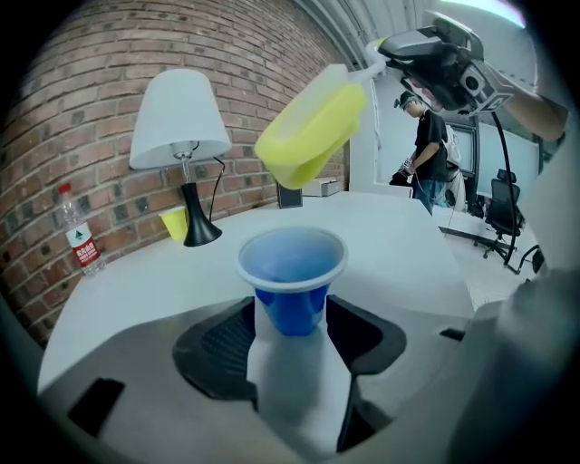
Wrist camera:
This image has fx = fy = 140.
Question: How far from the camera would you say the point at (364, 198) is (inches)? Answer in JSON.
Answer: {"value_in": 24.7}

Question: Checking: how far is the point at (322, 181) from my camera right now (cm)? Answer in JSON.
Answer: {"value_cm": 66.2}

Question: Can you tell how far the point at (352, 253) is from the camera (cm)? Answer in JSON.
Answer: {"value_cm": 21.4}

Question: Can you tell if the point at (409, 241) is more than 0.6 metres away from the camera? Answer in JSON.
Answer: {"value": false}

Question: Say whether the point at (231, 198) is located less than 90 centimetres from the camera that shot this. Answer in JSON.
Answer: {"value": true}

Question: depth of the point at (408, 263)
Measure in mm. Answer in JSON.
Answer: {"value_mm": 172}

